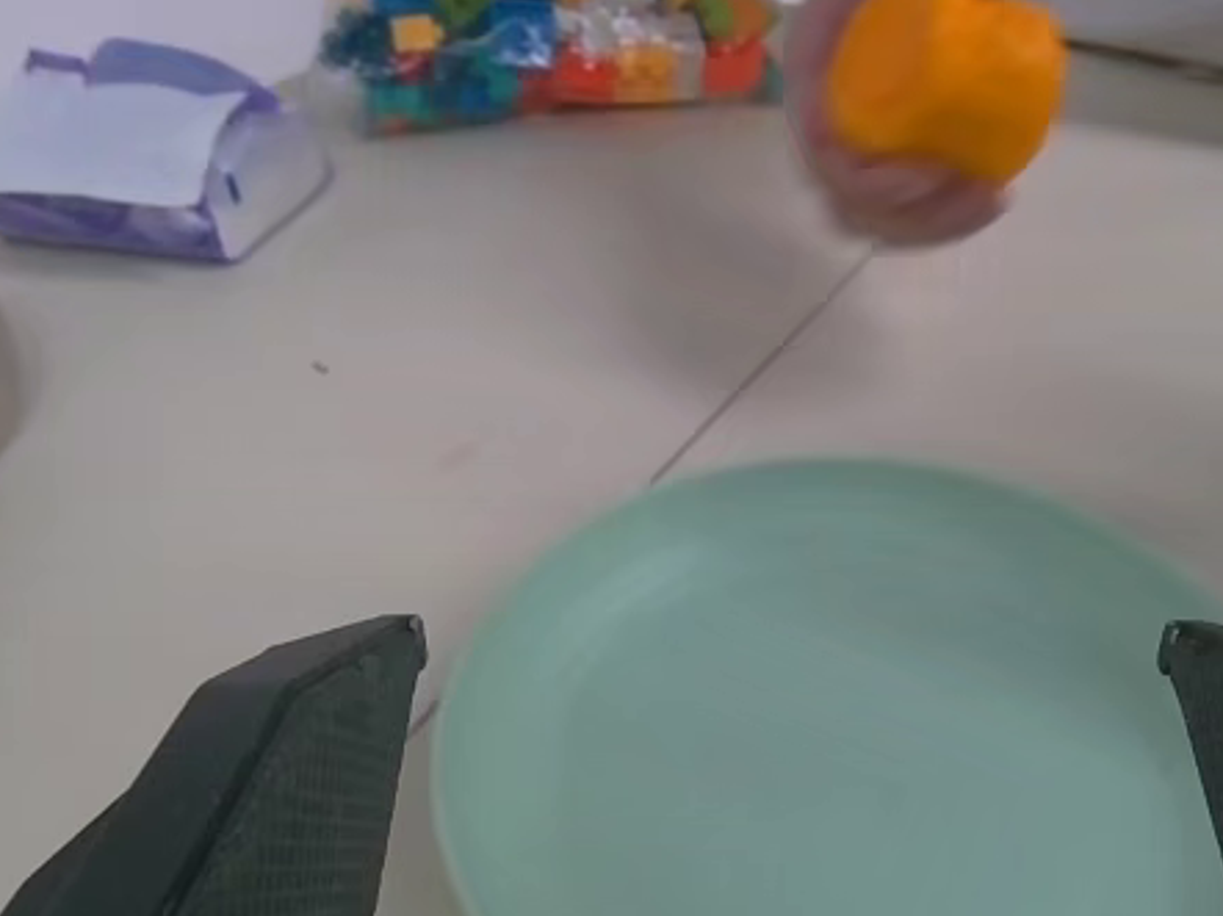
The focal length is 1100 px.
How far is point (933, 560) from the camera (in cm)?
31.2
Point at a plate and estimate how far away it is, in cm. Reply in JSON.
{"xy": [848, 801], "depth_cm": 25.6}
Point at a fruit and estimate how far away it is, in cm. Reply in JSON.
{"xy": [944, 67], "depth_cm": 32.1}
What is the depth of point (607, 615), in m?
0.300
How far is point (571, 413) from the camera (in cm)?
39.5
